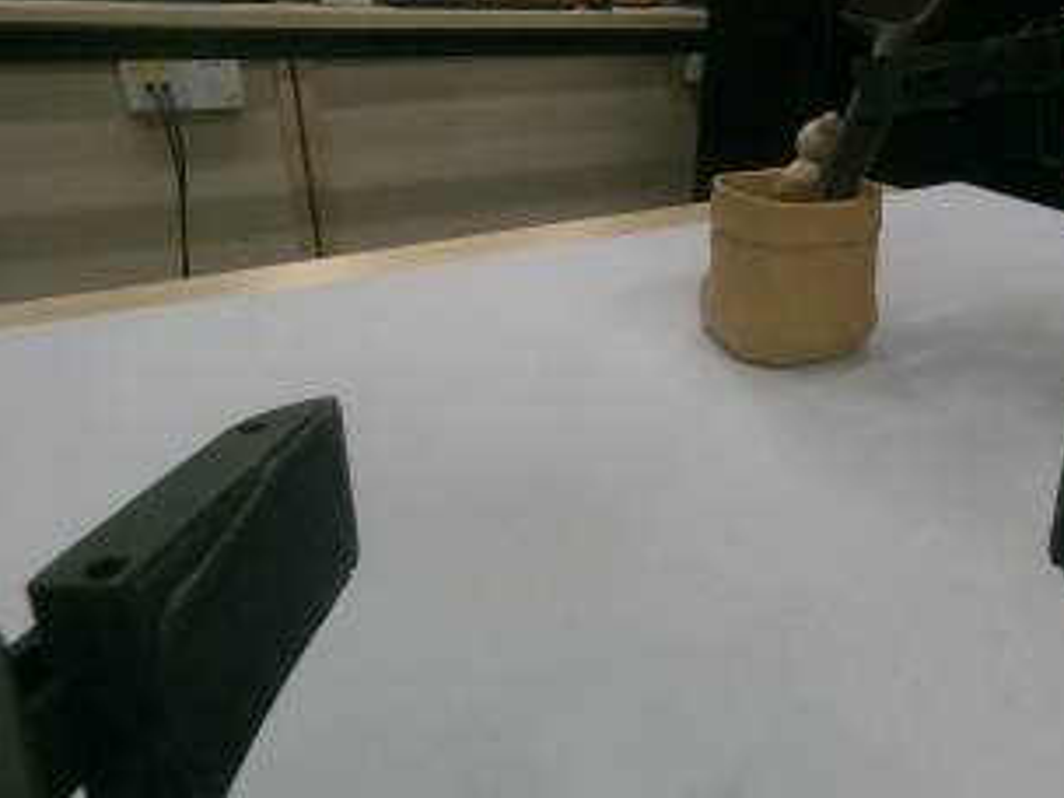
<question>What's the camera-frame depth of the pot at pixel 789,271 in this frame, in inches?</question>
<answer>13 inches</answer>
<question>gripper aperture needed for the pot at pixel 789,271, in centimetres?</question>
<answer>8 centimetres</answer>
